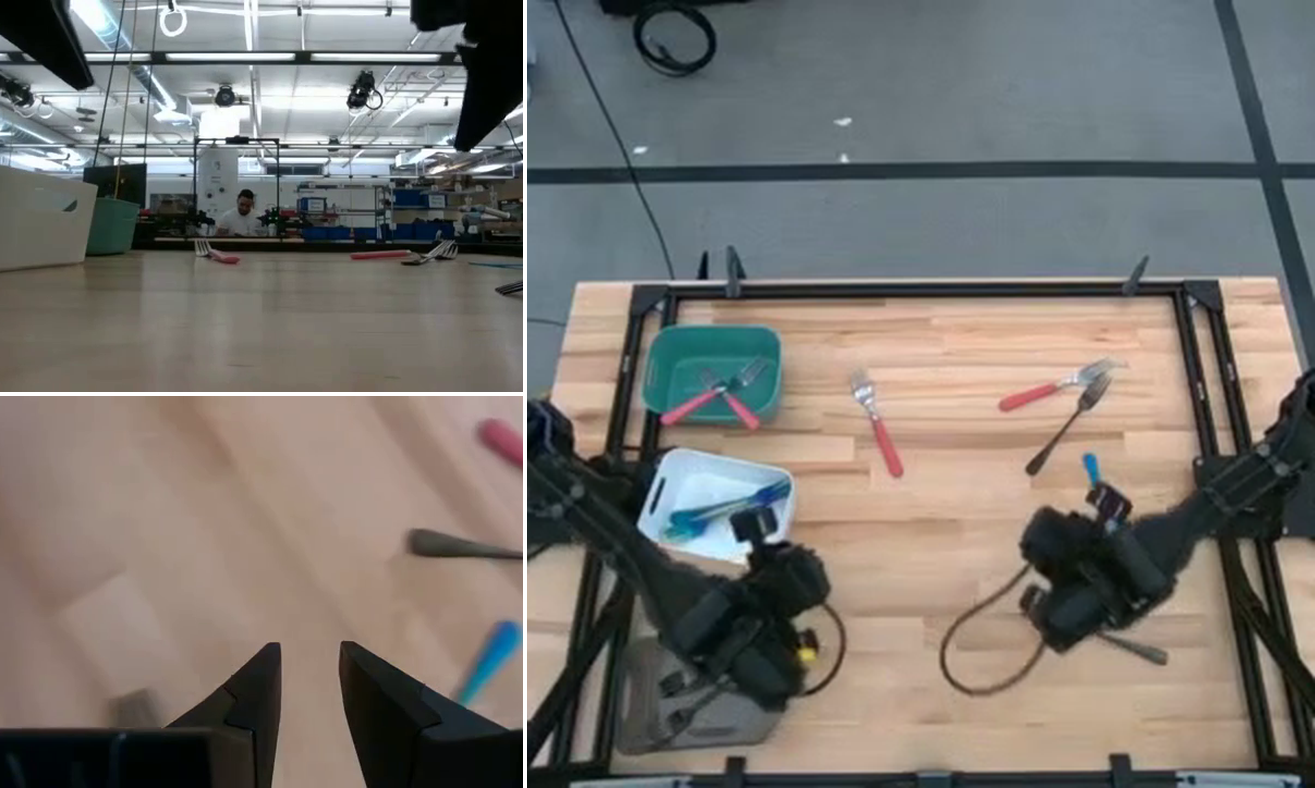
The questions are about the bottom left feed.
is the dark grey fork at column 511, row 556 on the gripper's right side Answer: yes
How far off is the dark grey fork at column 511, row 556 from whoever took this picture in cm? Just the number. Answer: 25.4
To point the jaws dead-on at the blue-handled utensil at column 485, row 663, how much should they move horizontally and vertically in the end effector's frame in cm? Answer: right 12.8; down 7.2
